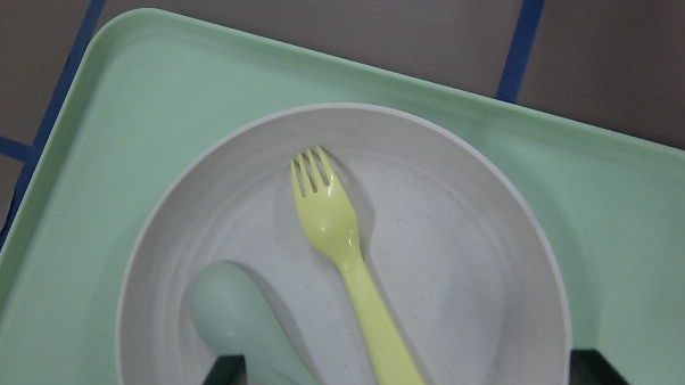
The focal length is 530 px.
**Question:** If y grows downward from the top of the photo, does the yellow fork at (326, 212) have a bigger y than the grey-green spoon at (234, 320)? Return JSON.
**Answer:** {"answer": "no"}

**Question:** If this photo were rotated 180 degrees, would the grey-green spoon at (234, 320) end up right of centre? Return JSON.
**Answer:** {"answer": "yes"}

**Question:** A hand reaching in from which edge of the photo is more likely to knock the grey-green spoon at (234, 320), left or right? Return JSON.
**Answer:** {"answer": "left"}

